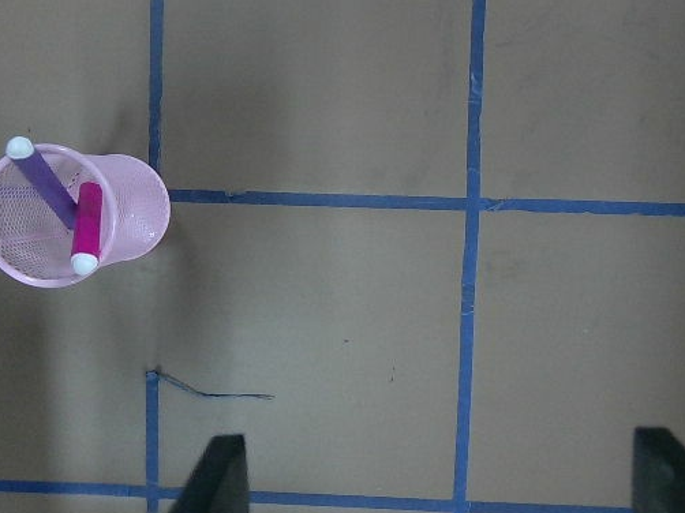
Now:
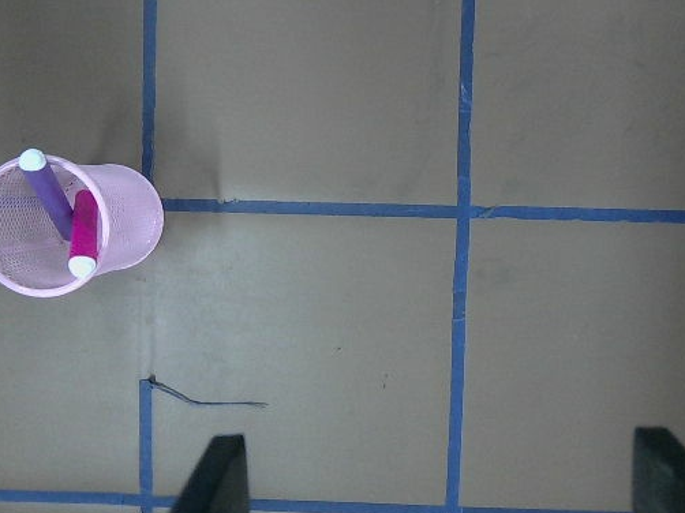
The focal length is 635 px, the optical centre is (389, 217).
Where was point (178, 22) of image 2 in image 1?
[185, 11]
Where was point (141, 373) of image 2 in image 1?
[147, 364]
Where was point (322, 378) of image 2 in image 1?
[329, 371]
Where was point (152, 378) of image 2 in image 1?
[158, 370]
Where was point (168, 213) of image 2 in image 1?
[175, 204]
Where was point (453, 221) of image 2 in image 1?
[462, 213]
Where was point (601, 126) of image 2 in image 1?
[613, 117]
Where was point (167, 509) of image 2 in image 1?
[170, 504]
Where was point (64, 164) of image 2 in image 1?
[71, 154]
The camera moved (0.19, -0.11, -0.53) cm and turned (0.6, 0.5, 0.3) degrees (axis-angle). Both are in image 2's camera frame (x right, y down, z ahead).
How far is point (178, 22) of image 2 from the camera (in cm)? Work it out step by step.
In image 1: (185, 11)
Lens distortion: small
Without the rotation = (185, 11) rotated by (-0.6, -0.5, -0.3) degrees = (179, 19)
Parallax in y = 19 - 22 = -3 px, too small to triangulate
Depth ≈ 48.7 cm
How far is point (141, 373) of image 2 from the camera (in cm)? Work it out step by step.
In image 1: (147, 364)
Lens distortion: small
Without the rotation = (147, 364) rotated by (-0.6, -0.5, -0.3) degrees = (141, 373)
Parallax in x = 141 - 141 = 0 px, too small to triangulate
Depth ≈ 50.5 cm
